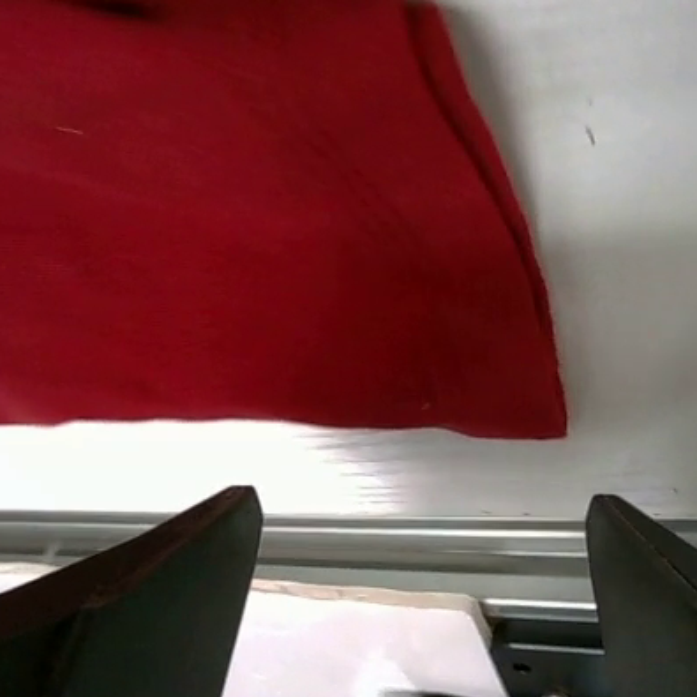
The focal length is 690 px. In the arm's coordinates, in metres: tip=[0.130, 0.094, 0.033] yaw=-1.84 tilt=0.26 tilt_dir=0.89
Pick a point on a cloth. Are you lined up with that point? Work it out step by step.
Cloth: at (189, 210)
Going straight down, the gripper lands at: (449, 432)
Offset right in the image ≈ -0.048 m
Offset up in the image ≈ 0.055 m
Image right, in the arm's axes = (cos(yaw), sin(yaw)) = (cos(-1.84), sin(-1.84)) = (-0.266, -0.964)
Image up, in the arm's axes = (-sin(yaw), cos(yaw)) = (0.964, -0.266)
Move = offset right · image right + offset up · image up = -0.048 · (-0.266, -0.964) + 0.055 · (0.964, -0.266) = (0.066, 0.032) m
New position = tip + move = (0.130, 0.094) + (0.066, 0.032) = (0.196, 0.126) m
Length of the move = √(0.066² + 0.032²) = 0.073 m
Lined up (within 0.02 m)? 0.073 ≥ 0.02, so no
